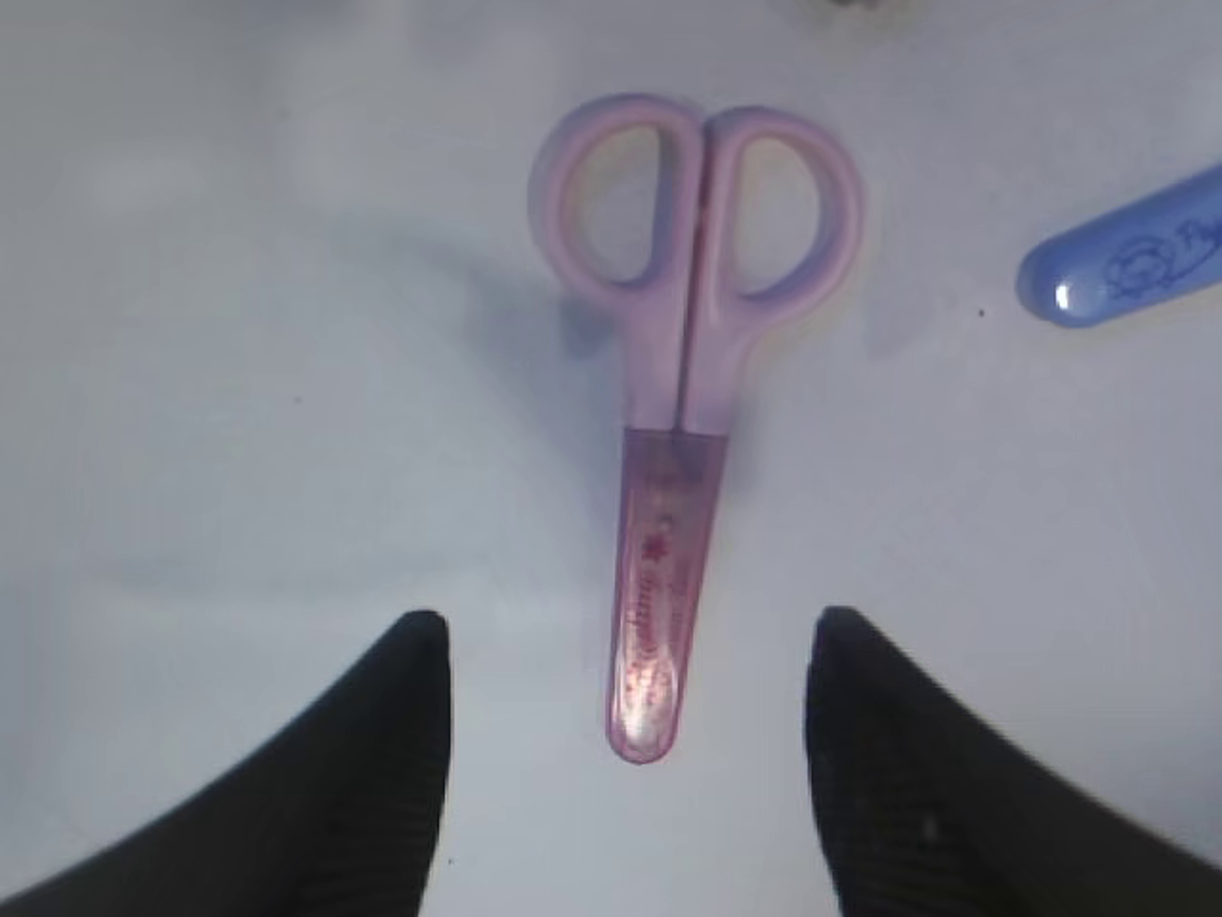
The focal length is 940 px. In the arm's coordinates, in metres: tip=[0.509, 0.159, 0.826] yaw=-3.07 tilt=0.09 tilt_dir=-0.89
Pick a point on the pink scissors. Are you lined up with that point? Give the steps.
Pink scissors: at (690, 325)
Where the gripper would land: (643, 530)
Offset right in the picture ≈ 0.008 m
Offset up in the picture ≈ 0.039 m
Picture right, in the arm's axes = (cos(yaw), sin(yaw)) = (cos(-3.07), sin(-3.07)) = (-0.997, -0.072)
Picture up, in the arm's axes = (-sin(yaw), cos(yaw)) = (0.072, -0.997)
Move = offset right * picture right + offset up * picture up = 0.008 * (-0.997, -0.072) + 0.039 * (0.072, -0.997) = (-0.005, -0.039) m
Goal = tip + move = (0.509, 0.159) + (-0.005, -0.039) = (0.504, 0.120) m
Length of the move = sqrt((-0.005)^2 + (-0.039)^2) = 0.039 m
Lined up (within 0.02 m)? 0.039 >= 0.02, so no
